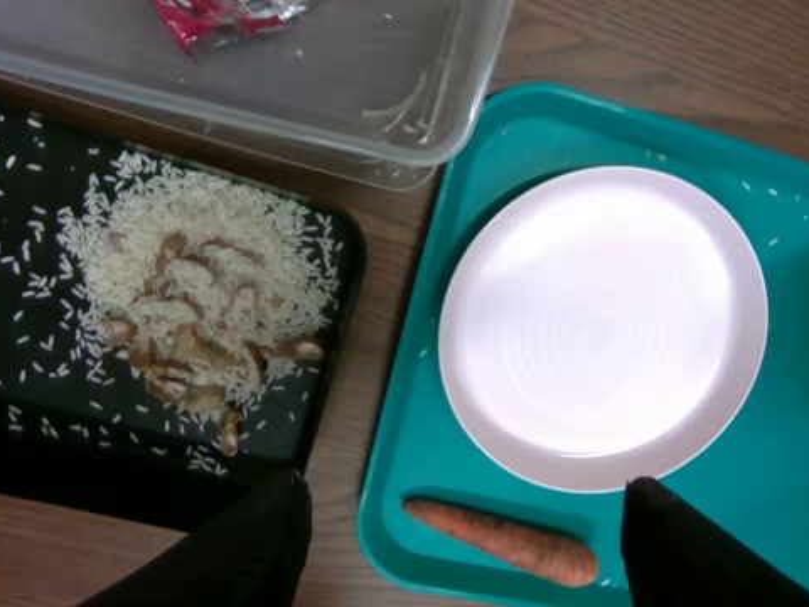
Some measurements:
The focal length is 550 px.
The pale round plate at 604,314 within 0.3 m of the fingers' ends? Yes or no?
Yes

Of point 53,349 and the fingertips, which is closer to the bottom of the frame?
The fingertips

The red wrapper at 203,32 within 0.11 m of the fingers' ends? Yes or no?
No

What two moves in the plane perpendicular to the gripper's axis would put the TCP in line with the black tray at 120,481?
0.198 m left, 0.155 m down

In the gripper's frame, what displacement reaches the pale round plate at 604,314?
0.077 m right, 0.070 m down, 0.207 m forward

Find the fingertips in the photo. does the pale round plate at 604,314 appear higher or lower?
Higher

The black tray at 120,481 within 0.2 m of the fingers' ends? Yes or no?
No

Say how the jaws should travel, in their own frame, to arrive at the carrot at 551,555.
0.050 m right, 0.207 m down, 0.157 m forward

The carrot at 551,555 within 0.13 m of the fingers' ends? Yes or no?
No

